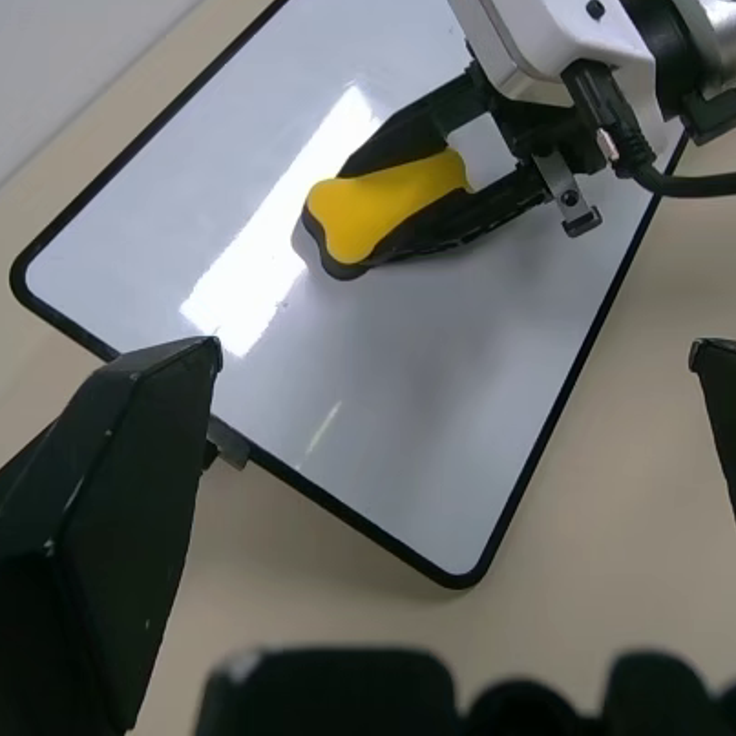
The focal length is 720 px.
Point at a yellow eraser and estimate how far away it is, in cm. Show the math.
Location: (377, 209)
Edges: (324, 230), (461, 158)
Apparent size = sqrt((461 - 324)^2 + (230 - 158)^2) = 155 px
Actual size ≈ 5.4 cm
Distance = focal length * actual size / apparent size = 720 * 5.4 / 155 = 25.1 cm
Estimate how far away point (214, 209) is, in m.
0.268
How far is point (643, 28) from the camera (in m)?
0.220
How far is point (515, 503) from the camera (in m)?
0.265
